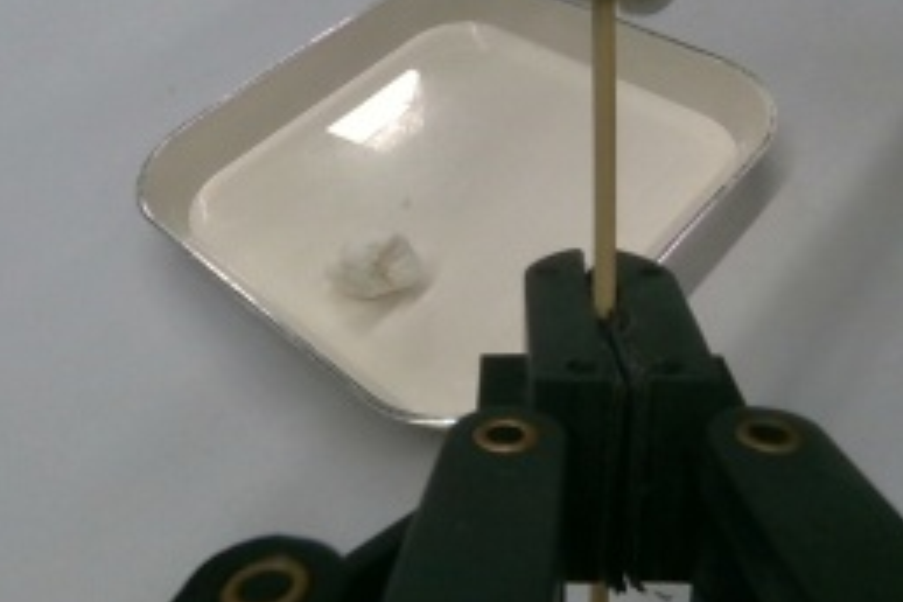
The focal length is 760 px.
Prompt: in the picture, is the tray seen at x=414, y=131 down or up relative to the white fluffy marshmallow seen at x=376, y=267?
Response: Up

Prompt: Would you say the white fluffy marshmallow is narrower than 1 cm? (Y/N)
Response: N

